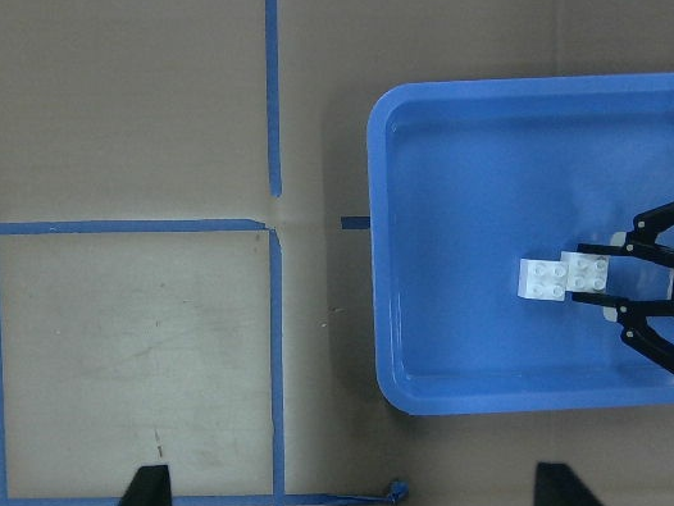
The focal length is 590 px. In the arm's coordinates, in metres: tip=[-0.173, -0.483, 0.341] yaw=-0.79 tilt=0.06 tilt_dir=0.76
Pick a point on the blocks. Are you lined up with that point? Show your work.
Blocks: pixel (546, 279)
Spot straight below the gripper: (324, 303)
Error right in the picture ≈ 0.184 m
Error up in the picture ≈ 0.021 m
Picture right, in the arm's axes = (cos(yaw), sin(yaw)) = (cos(-0.79), sin(-0.79)) = (0.704, -0.710)
Picture up, in the arm's axes = (-sin(yaw), cos(yaw)) = (0.710, 0.704)
Move = error right × picture right + error up × picture up = 0.184 × (0.704, -0.710) + 0.021 × (0.710, 0.704) = (0.144, -0.116) m
Goal = tip + move = (-0.173, -0.483) + (0.144, -0.116) = (-0.029, -0.599) m
Length of the move = √(0.144² + (-0.116)²) = 0.185 m
Lined up (within 0.02 m)? 0.185 ≥ 0.02, so no
